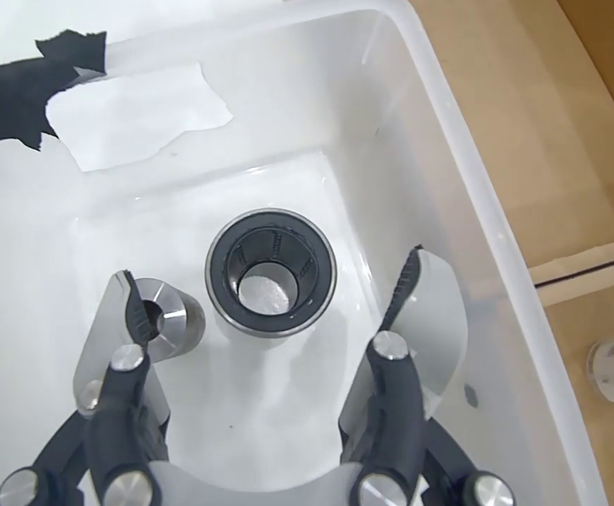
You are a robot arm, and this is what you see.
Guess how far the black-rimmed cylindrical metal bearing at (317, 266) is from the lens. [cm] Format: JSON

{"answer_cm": 13.3}

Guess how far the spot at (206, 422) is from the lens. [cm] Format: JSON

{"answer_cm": 17.9}

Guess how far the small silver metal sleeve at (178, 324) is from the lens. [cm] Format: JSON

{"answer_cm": 14.0}

